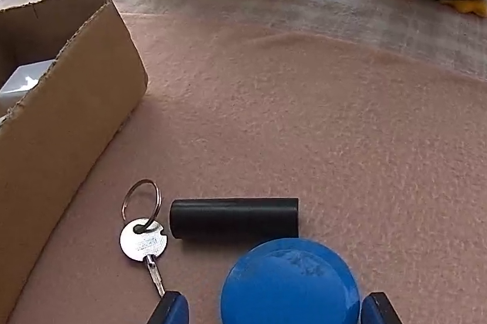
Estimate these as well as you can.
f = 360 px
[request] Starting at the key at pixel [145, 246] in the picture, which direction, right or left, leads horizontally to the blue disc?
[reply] right
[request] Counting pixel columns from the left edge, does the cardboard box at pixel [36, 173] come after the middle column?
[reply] no
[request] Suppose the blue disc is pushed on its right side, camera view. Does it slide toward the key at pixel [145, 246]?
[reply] yes
